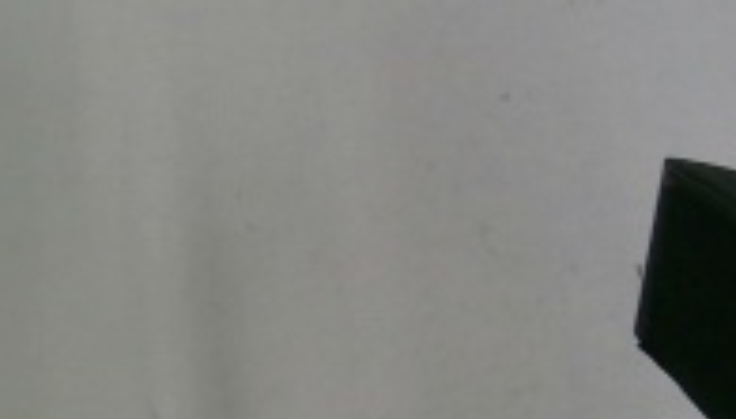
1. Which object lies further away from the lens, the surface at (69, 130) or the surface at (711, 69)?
the surface at (711, 69)
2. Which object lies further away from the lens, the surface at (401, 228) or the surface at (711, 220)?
the surface at (401, 228)
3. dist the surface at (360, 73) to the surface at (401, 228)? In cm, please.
approx. 4.1 cm
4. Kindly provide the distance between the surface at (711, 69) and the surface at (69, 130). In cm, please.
approx. 16.9 cm
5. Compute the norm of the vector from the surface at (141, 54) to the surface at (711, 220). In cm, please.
approx. 15.0 cm
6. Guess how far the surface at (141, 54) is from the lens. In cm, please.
approx. 20.5 cm
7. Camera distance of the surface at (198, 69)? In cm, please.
approx. 20.7 cm
